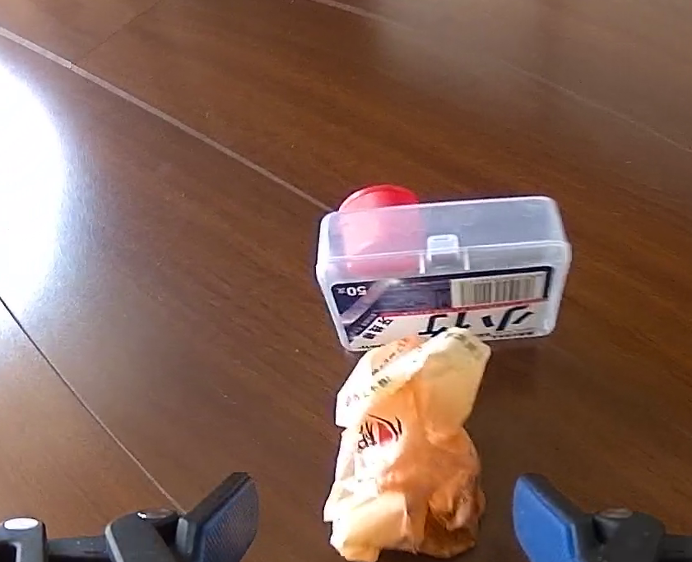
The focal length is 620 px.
Which lies at a shorter distance from the camera: the spot at <25, 531> or the spot at <414, 323>? -> Of the spot at <25, 531> and the spot at <414, 323>, the one in front from the camera's view is the spot at <25, 531>.
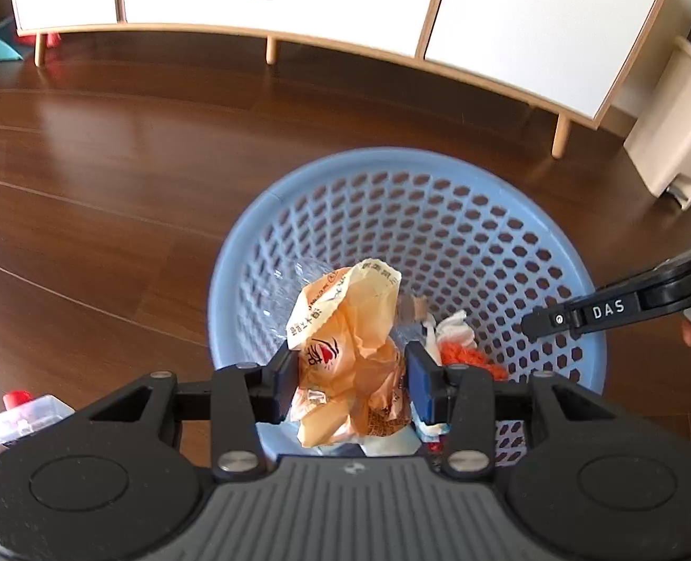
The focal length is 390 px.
Which lies at a shorter distance from the camera: the spot at <230, 116> or the spot at <483, 388>? -> Of the spot at <230, 116> and the spot at <483, 388>, the one in front from the camera's view is the spot at <483, 388>.
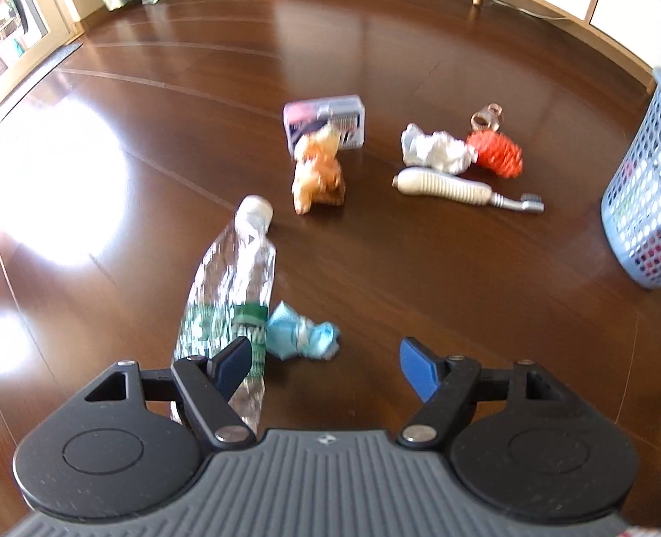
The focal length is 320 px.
Which lies at a shorter distance from the camera: the spot at <72, 140> or the spot at <368, 395>? -> Of the spot at <72, 140> and the spot at <368, 395>, the one in front from the camera's view is the spot at <368, 395>.
